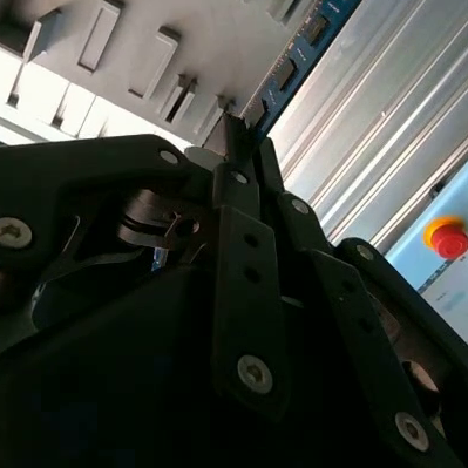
Can the hand, opened 1cm, get around the red button at (450, 242)? -> Nope
How far off is the red button at (450, 242) from whoever took this picture? In cm, please. -> 39.0cm
